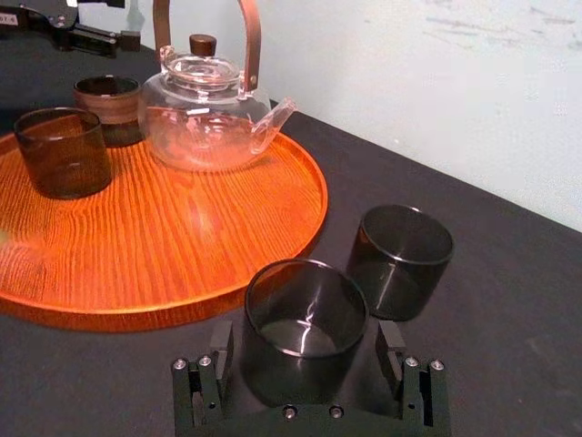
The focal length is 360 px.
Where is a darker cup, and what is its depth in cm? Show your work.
Location: (395, 279)
Edges: (355, 242), (436, 282)
Span in pixels = √((436 − 355)² + (282 − 242)²) = 90 px
Actual span ≈ 5.9 cm
Depth = focal length × actual span / span in pixels = 360 × 5.9 / 90 = 23.6 cm
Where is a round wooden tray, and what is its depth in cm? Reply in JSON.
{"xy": [160, 250], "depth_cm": 27.8}
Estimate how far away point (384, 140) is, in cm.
50.1
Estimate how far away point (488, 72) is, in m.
0.386
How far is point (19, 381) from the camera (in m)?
0.193
